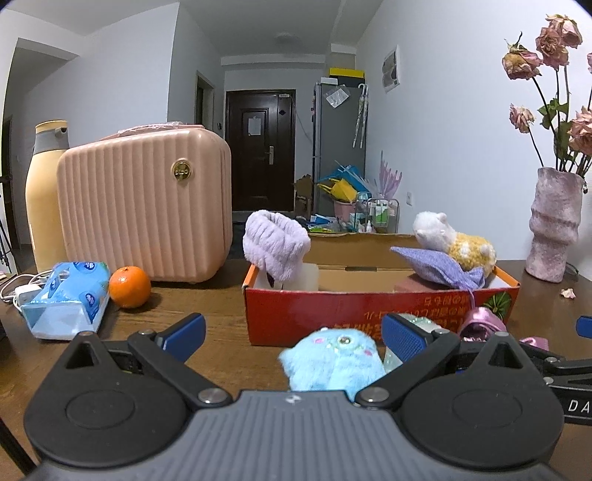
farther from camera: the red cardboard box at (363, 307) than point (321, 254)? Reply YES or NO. NO
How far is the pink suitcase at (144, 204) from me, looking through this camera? 355 millimetres
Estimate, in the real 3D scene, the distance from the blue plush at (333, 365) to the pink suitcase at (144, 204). 327 millimetres
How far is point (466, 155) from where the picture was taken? 1043 millimetres
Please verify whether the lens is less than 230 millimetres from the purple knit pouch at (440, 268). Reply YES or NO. NO
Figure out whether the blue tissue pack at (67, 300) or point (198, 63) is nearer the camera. The blue tissue pack at (67, 300)
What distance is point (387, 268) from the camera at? 488 millimetres
